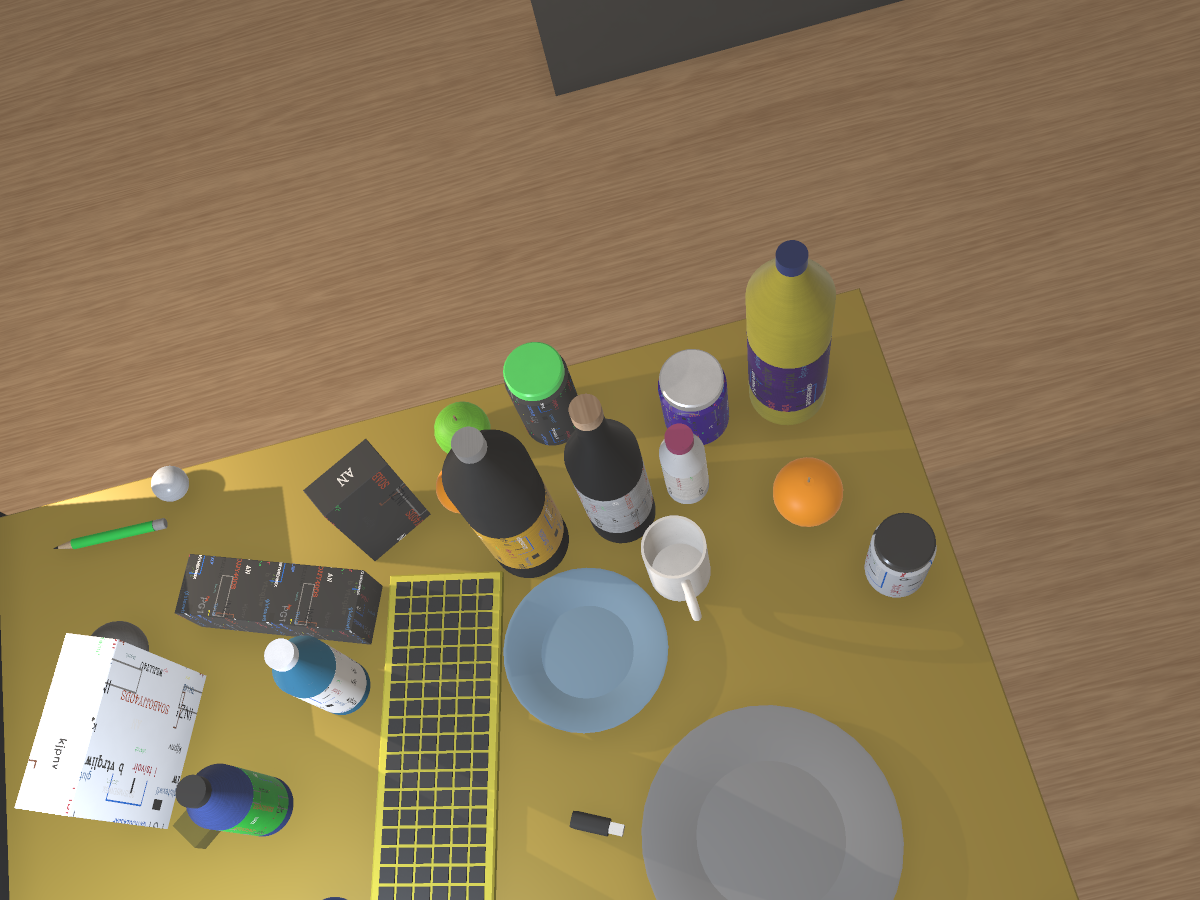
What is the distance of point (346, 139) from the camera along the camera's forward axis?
238.0 centimetres

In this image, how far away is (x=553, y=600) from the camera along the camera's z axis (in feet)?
4.321

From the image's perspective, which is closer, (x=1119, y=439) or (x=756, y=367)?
(x=756, y=367)

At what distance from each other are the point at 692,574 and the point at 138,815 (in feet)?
2.054

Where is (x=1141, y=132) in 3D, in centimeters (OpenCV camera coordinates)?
(98.0, -57.5, 215.1)

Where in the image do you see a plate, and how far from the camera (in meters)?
[771, 813], 1.214 meters

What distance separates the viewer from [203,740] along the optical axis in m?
1.324

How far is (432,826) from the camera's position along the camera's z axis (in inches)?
48.98

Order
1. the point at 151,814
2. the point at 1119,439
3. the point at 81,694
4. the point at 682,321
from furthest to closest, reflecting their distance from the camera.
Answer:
the point at 682,321 → the point at 1119,439 → the point at 151,814 → the point at 81,694

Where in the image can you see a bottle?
(684, 464)

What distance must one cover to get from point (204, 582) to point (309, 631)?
0.130m

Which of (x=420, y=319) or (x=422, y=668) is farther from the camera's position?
(x=420, y=319)

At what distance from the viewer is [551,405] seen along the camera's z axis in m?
1.288

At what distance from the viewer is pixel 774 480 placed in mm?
1345

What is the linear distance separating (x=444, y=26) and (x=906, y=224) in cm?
103.6

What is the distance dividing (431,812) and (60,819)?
42.6cm

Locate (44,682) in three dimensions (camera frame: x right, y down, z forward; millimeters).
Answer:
(-642, 269, 1374)

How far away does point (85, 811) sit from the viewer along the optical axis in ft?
3.730

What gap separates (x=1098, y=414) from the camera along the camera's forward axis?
197.4cm
